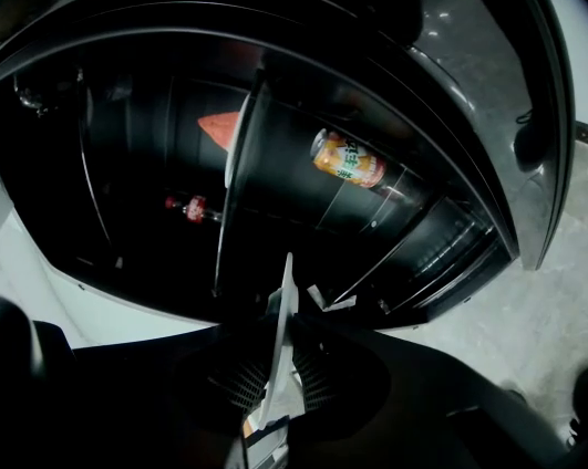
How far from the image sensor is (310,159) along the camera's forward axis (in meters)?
0.355

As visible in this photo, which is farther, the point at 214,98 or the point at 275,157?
the point at 275,157

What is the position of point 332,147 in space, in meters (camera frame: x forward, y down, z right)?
(0.207, -0.116, 0.053)

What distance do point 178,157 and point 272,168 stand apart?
0.211m

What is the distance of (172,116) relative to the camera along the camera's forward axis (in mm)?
240

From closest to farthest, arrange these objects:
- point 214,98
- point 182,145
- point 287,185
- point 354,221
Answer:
point 214,98
point 182,145
point 287,185
point 354,221

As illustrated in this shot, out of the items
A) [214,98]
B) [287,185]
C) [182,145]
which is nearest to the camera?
[214,98]

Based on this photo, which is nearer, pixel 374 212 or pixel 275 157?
pixel 275 157

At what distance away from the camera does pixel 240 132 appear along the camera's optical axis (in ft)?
0.347

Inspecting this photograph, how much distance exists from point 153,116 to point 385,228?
0.644m

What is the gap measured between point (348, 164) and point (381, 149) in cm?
6.8

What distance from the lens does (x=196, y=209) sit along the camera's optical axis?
305mm

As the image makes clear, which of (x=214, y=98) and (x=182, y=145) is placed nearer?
(x=214, y=98)

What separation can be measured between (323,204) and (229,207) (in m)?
0.314

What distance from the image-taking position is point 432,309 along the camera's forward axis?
0.399m

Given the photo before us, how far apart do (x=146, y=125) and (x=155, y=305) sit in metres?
0.357

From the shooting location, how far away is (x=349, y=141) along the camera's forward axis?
21.1 centimetres

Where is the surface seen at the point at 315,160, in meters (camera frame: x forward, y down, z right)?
(0.232, -0.107, 0.031)

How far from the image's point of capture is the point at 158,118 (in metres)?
0.236

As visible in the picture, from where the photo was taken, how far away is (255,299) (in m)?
0.281

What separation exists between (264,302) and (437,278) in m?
0.357

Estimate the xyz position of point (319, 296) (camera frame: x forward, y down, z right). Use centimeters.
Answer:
(32.3, 12.5, 5.2)

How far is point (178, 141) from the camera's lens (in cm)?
27.2
